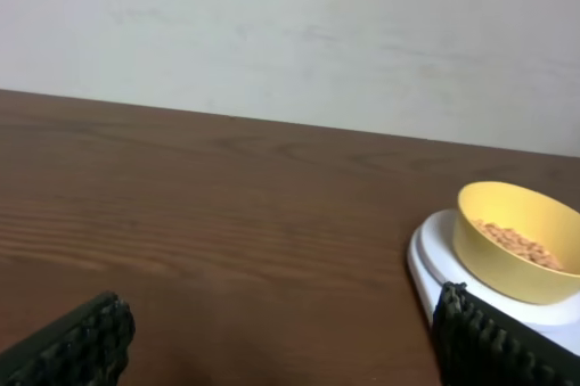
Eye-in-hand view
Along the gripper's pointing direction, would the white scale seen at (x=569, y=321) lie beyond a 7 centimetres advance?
yep
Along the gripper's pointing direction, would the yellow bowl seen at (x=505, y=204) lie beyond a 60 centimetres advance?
nope
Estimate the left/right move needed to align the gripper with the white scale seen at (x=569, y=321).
Should be 226 millimetres right.
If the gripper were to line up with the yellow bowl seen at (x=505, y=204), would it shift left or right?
I'm going with right.
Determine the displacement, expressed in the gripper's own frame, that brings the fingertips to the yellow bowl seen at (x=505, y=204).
It's 214 millimetres right, 103 millimetres down and 239 millimetres forward.
